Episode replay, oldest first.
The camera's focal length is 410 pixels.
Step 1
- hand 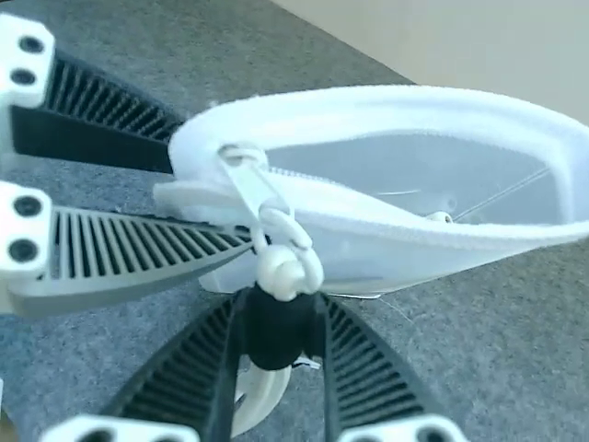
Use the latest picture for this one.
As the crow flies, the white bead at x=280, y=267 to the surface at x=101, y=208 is 26.2 cm.
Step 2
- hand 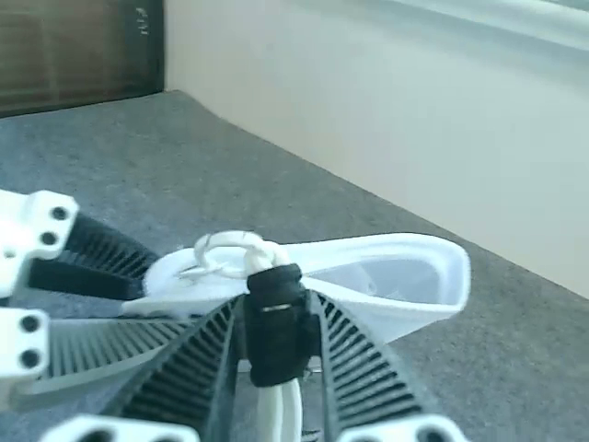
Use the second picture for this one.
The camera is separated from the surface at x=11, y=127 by 66.8 cm.
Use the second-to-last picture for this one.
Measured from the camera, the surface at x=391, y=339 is 28.3 cm away.
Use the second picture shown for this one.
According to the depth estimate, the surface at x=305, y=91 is 70.1 cm from the camera.
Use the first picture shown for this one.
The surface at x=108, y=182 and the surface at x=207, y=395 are 29.7 cm apart.
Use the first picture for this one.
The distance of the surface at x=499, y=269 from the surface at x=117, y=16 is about 51.8 cm.
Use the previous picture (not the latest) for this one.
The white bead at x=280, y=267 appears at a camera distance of 10.6 cm.
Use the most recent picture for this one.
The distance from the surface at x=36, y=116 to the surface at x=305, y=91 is 46.7 cm.
